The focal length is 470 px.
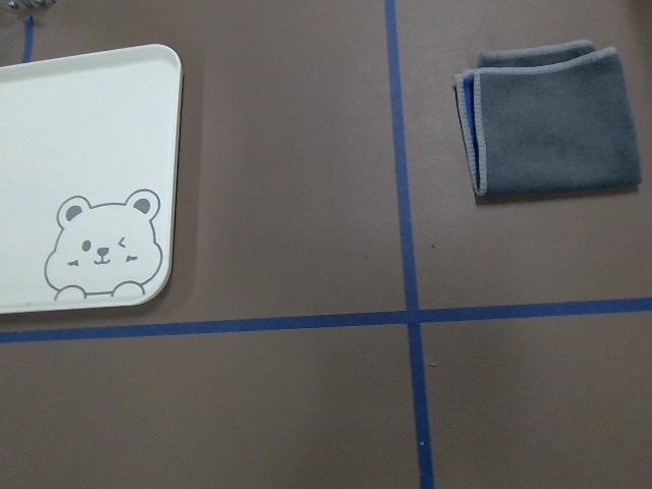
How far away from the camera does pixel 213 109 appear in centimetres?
45.8

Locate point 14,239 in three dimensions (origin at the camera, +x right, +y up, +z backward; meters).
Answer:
(-0.299, 0.003, -0.449)

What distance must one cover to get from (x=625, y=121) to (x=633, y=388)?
0.206m

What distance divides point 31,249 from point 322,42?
1.119 feet

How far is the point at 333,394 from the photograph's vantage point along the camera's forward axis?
36.5 cm

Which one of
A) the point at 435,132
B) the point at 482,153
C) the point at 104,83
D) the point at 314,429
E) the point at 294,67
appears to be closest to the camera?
the point at 314,429

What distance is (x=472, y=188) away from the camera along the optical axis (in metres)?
0.394

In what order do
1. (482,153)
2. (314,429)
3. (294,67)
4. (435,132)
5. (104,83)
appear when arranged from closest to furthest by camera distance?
(314,429), (482,153), (435,132), (294,67), (104,83)

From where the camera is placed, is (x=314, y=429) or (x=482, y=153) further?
(x=482, y=153)

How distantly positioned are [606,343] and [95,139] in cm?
48.7

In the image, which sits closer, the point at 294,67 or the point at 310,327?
the point at 310,327

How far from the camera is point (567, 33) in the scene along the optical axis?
420mm

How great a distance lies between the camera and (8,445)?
39.5cm

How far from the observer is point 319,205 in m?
0.411

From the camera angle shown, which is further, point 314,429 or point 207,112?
point 207,112

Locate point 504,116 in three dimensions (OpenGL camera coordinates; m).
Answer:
(0.149, 0.106, -0.395)

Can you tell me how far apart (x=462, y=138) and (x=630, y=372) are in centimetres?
22.1

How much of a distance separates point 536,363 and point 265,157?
0.283 m

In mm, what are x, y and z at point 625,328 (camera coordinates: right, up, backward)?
(219, -63, -346)

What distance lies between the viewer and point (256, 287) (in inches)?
15.73

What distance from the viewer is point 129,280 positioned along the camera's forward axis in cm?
41.7

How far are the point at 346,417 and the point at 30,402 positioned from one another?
10.77 inches

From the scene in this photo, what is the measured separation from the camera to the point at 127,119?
0.469 meters
